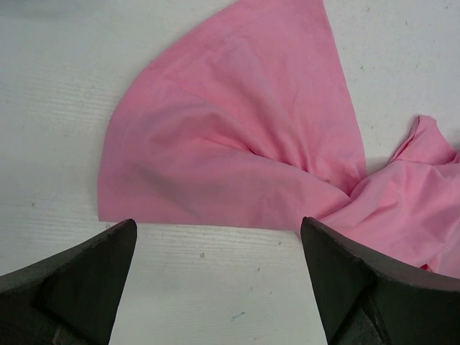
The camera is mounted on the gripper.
Query: Left/right offset of the pink cloth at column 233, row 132 with respect to the end effector? Report lengths in cm.
Result: 0.8 centimetres right
Query: Still short of the pink cloth after the jaws advance 22 centimetres straight ahead?
a) Yes
b) No
Result: b
